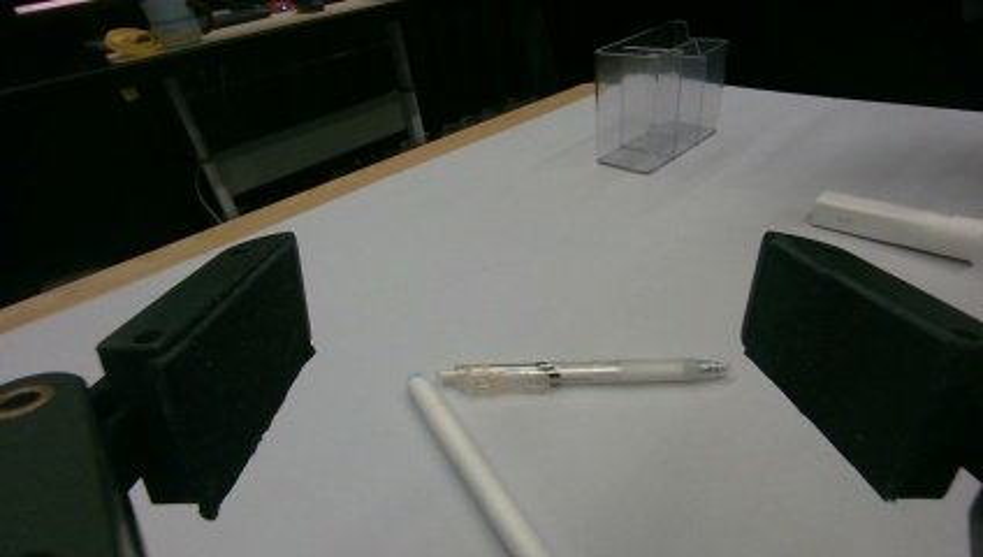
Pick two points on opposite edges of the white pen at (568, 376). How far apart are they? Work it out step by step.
Actual size: about 14.9 cm
Edges: (441, 381), (726, 372)
Apparent size = sqrt((726 - 441)^2 + (381 - 372)^2) = 285 px
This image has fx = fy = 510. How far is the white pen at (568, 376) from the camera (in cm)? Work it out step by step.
Distance from the camera = focal length * actual size / apparent size = 510 * 14.9 / 285 = 26.7 cm
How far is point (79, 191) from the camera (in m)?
1.623
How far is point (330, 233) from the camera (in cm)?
44.5
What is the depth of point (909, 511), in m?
0.191
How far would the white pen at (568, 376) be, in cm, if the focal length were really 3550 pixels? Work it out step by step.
Distance from the camera = focal length * actual size / apparent size = 3550 * 14.9 / 285 = 185.6 cm
